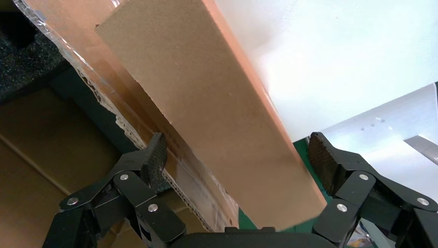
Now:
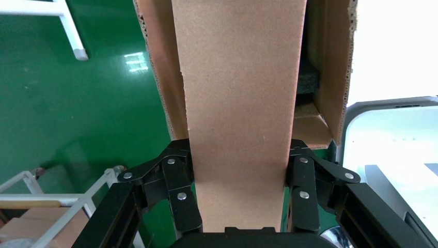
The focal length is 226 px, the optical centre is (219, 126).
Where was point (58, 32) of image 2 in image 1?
out of view
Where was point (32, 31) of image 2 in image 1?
out of view
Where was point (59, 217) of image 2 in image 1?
out of view
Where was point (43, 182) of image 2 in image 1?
out of view
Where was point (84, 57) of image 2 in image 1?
hidden
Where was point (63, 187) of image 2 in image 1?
out of view
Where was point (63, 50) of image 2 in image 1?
out of view
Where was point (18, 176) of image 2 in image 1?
out of view
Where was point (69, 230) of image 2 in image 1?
out of view
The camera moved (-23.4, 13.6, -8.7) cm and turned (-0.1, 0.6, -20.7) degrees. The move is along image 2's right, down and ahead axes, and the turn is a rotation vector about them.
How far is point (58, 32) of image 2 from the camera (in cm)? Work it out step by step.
Match in image 1: out of view, so can't triangulate
Estimated depth ≈ 102.6 cm
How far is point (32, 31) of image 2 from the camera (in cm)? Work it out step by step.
Match in image 1: out of view, so can't triangulate
Estimated depth ≈ 104.1 cm
